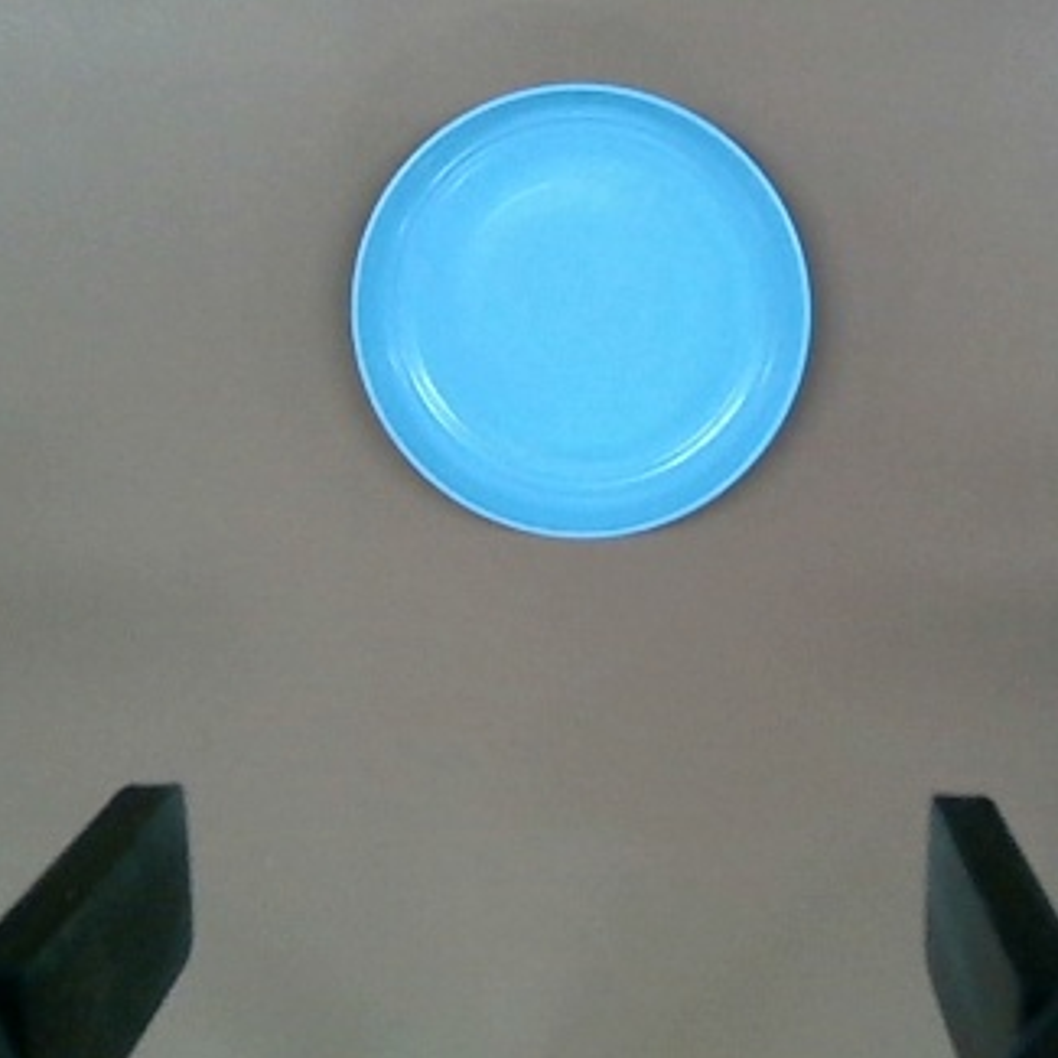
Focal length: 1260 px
Input: Can I get the width of the blue plate? Use millimetres. Roughly is fine. Answer in JSON.
Output: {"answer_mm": 200}
